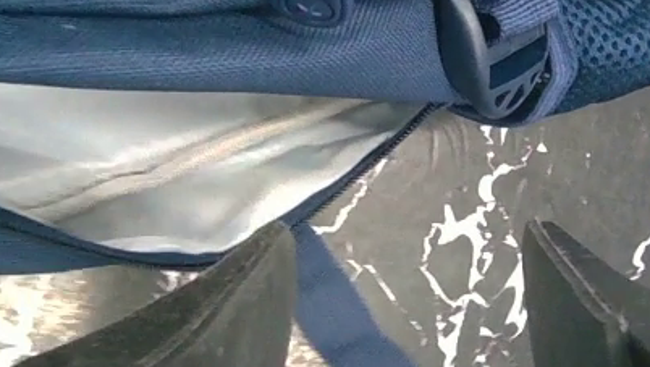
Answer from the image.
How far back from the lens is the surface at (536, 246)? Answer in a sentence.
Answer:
The distance from the camera to the surface at (536, 246) is 12.5cm.
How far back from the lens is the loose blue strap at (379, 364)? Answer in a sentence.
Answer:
The distance from the camera to the loose blue strap at (379, 364) is 26.0cm.
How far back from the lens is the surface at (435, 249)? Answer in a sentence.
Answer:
The distance from the camera to the surface at (435, 249) is 26.2cm.
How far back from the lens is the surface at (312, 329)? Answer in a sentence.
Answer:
The distance from the camera to the surface at (312, 329) is 25.2cm.
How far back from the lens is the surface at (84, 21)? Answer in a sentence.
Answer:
The distance from the camera to the surface at (84, 21) is 12.3cm.
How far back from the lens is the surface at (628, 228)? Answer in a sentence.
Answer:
The distance from the camera to the surface at (628, 228) is 28.3cm.
